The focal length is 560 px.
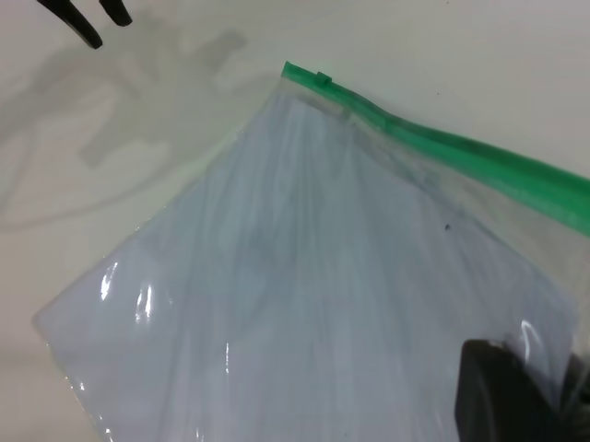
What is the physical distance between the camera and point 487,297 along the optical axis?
0.28 meters

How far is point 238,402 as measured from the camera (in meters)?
0.29

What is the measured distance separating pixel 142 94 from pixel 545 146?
27.7 centimetres

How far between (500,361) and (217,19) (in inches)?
15.17

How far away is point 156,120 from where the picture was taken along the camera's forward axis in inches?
15.84

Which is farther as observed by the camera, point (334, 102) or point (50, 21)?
point (50, 21)

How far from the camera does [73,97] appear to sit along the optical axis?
438 millimetres

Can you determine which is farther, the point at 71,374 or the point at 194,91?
the point at 194,91

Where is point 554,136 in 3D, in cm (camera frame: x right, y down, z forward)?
(14.2, -4.8, 30.5)

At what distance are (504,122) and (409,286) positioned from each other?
11.0cm

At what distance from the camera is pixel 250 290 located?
319mm

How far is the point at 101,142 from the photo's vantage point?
406mm

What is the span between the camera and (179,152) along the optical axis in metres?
0.38

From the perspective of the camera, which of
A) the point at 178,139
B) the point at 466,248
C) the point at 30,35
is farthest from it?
the point at 30,35

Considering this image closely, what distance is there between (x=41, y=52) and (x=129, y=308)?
0.880 feet

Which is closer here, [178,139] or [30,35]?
[178,139]

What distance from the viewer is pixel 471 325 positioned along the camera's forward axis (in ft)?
0.89

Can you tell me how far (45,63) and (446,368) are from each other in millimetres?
397

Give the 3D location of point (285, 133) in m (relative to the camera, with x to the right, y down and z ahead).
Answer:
(-0.003, -0.060, 0.364)

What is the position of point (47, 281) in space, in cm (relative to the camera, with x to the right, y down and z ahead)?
(-15.3, 3.5, 35.8)

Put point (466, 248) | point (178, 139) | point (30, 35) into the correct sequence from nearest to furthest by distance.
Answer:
point (466, 248) < point (178, 139) < point (30, 35)

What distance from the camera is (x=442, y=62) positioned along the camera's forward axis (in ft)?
1.16

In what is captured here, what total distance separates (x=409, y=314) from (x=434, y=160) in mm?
93
